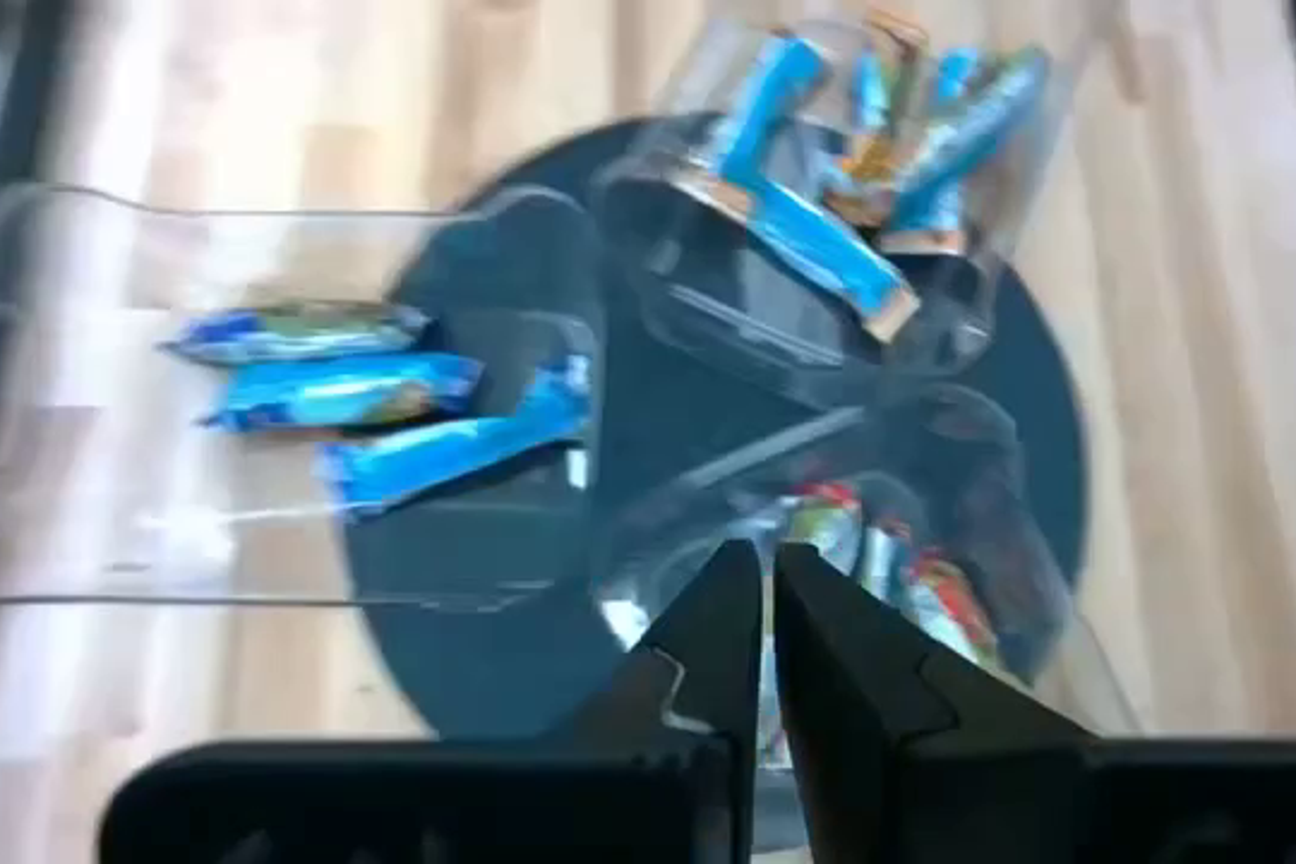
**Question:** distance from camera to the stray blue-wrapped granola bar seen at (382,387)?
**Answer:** About 37.2 centimetres.

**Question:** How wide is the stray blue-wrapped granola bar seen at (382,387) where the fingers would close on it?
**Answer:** roughly 3.2 centimetres

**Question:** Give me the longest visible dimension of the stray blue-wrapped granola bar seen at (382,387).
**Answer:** close to 12.0 centimetres

